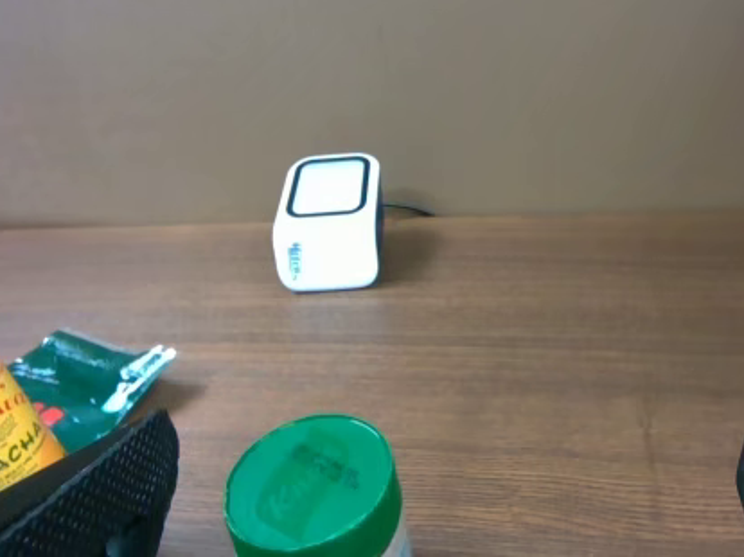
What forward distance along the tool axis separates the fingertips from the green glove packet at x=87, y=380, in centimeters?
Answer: I'd say 24.2 centimeters.
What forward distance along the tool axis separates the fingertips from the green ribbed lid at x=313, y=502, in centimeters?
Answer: I'd say 7.9 centimeters.
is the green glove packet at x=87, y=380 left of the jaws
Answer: yes
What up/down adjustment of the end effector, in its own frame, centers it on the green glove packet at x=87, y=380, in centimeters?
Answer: The gripper should go 18.4 centimeters down.
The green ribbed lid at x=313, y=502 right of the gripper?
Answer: no
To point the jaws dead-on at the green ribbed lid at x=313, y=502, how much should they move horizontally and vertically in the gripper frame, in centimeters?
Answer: The gripper should go 5.3 centimeters left and 10.6 centimeters down.
